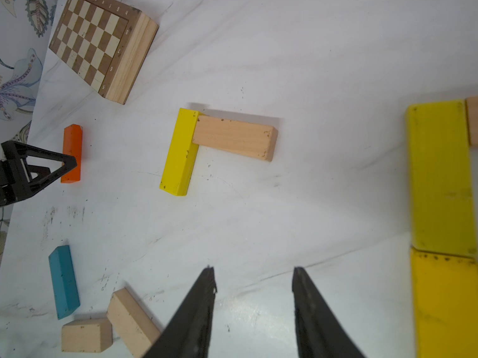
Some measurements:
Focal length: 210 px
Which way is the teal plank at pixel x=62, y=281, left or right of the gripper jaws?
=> Left.
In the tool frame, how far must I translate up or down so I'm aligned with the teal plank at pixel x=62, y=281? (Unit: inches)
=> Down 7.3 in.
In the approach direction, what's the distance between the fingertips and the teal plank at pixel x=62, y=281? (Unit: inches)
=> 5.2 in.
